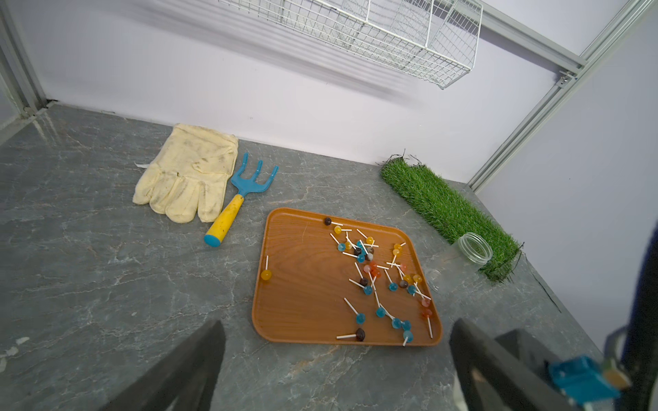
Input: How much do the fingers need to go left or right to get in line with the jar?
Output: 229 mm right or so.
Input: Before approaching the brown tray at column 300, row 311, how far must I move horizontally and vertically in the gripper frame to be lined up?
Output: The gripper should go 45 mm left and 193 mm down.
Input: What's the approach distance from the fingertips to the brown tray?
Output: 168 mm forward.
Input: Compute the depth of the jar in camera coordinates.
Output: Approximately 390 mm.
